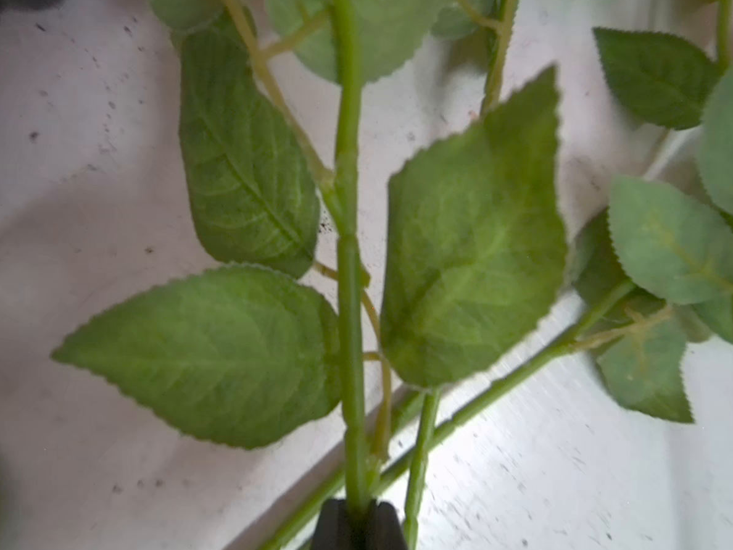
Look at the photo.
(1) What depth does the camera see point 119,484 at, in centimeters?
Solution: 11.3 cm or so.
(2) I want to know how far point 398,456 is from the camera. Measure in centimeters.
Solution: Depth: 13.6 cm.
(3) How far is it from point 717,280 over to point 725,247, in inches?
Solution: Straight line: 0.4 in.
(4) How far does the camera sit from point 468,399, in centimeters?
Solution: 14.4 cm from the camera.
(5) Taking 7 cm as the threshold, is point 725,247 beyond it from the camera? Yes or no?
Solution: yes
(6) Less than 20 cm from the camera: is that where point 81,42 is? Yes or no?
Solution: yes
